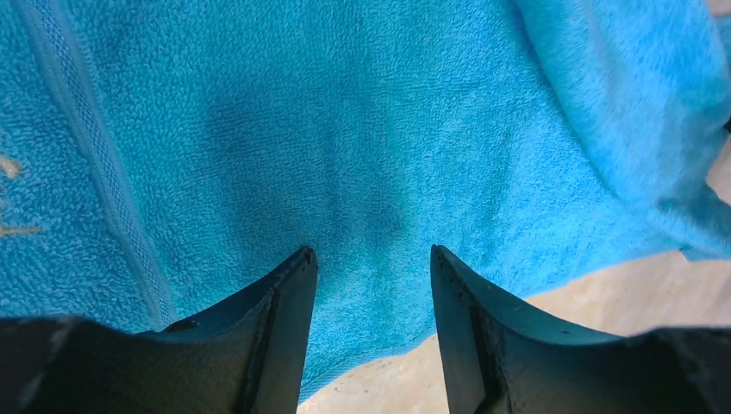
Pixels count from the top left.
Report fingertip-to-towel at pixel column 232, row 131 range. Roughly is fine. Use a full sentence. The towel at pixel column 232, row 131 lies roughly 7 centimetres from the fingertips.
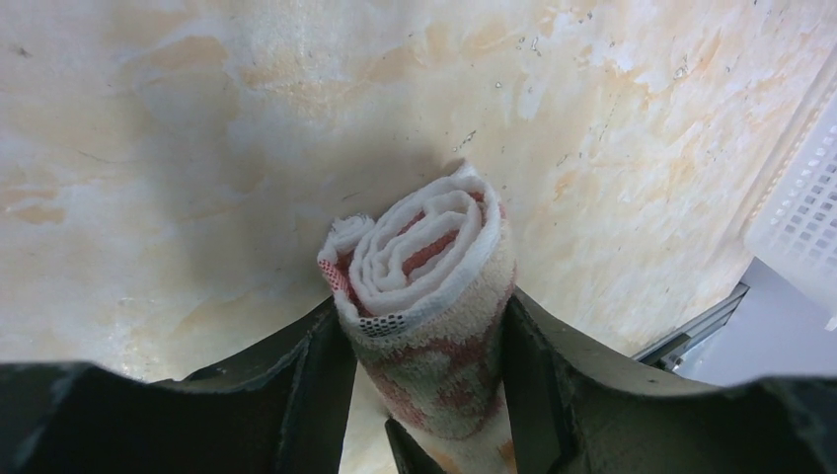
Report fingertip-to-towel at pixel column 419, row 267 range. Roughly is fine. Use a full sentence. The towel at pixel column 419, row 267 lies roughly 3 centimetres from the fingertips.
